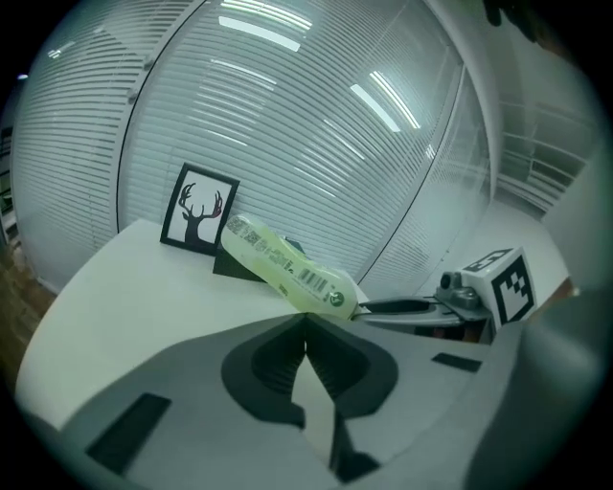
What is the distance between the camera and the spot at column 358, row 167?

Around 434 mm

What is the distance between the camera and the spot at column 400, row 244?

Around 722 mm

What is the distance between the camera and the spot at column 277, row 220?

Around 435 mm

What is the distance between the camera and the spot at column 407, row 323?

Around 98 mm

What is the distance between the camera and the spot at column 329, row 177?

Around 423 mm

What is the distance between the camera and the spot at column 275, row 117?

Around 290 mm

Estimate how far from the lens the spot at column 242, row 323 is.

Around 215 mm

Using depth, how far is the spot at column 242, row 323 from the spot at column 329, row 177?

Around 444 mm

